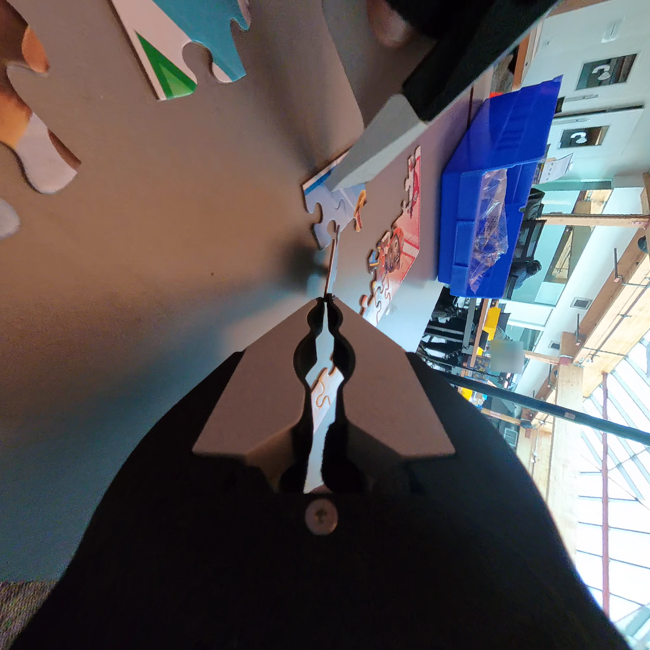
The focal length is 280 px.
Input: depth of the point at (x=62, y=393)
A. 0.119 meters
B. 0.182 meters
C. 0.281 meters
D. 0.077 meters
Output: D. 0.077 meters
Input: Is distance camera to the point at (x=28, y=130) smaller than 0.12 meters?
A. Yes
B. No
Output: A. Yes
